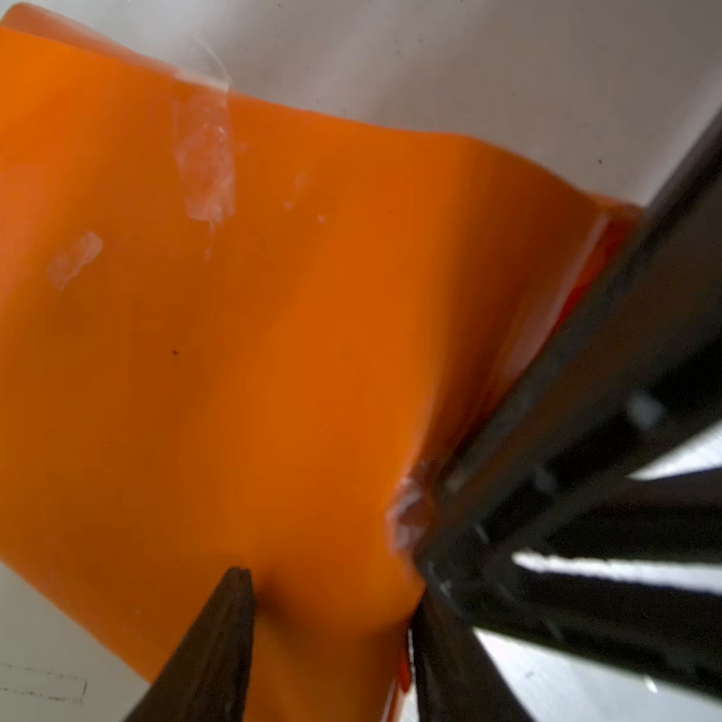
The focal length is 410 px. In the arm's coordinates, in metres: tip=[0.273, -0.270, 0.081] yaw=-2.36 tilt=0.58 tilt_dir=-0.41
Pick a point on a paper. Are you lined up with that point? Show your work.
Paper: pixel (163, 347)
Where the gripper would land: (331, 598)
Offset right in the image ≈ -0.044 m
Offset up in the image ≈ 0.055 m
Image right, in the arm's axes = (cos(yaw), sin(yaw)) = (cos(-2.36), sin(-2.36)) = (-0.710, -0.704)
Image up, in the arm's axes = (-sin(yaw), cos(yaw)) = (0.704, -0.710)
Move = offset right · image right + offset up · image up = -0.044 · (-0.710, -0.704) + 0.055 · (0.704, -0.710) = (0.070, -0.008) m
Goal = tip + move = (0.273, -0.270) + (0.070, -0.008) = (0.343, -0.278) m
Distance to move = √(0.070² + (-0.008)²) = 0.070 m
Lined up (within 0.02 m)? 0.070 ≥ 0.02, so no
